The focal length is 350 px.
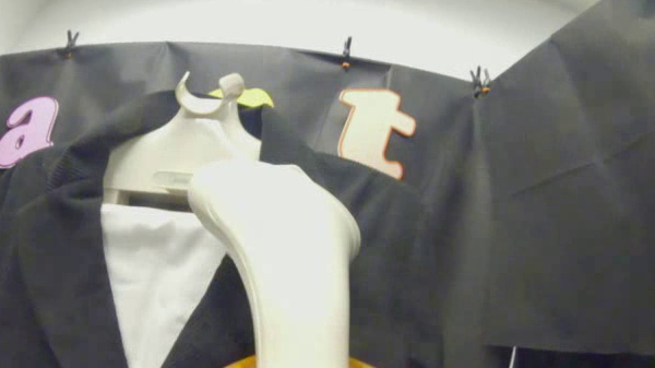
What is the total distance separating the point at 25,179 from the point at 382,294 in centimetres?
32.4

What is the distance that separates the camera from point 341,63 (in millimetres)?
912

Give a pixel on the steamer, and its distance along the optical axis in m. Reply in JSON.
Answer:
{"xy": [288, 332], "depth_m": 0.106}

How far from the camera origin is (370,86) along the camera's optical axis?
907mm

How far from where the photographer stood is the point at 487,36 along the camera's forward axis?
98.5 cm

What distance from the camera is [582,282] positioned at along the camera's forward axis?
441 millimetres

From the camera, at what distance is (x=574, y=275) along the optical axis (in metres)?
0.462

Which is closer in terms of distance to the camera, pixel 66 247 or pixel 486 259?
pixel 66 247

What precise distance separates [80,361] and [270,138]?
0.240 meters

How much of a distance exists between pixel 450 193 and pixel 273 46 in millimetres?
636

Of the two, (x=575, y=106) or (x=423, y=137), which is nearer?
(x=575, y=106)

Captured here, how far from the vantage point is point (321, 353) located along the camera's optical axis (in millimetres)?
103

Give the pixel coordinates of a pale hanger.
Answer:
[183,141]

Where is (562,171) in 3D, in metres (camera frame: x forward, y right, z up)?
(0.553, 0.443, 0.038)

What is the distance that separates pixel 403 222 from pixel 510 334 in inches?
20.18

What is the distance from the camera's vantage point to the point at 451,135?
0.905m

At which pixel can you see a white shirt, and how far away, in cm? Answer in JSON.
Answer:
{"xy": [155, 277], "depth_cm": 20.9}

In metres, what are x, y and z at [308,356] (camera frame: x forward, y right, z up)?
(0.101, -0.006, -0.064)

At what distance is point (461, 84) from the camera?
37.55 inches

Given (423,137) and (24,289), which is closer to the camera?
(24,289)
